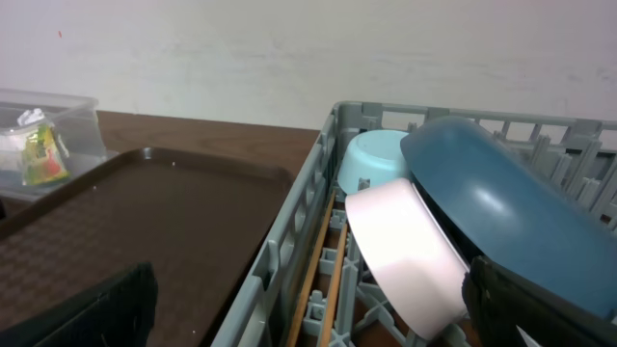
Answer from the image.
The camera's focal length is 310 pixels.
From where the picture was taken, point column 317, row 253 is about 0.309 m away.
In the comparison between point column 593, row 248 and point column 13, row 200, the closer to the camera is point column 593, row 248.
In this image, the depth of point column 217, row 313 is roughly 0.273 m.
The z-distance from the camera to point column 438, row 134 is 0.247 m.
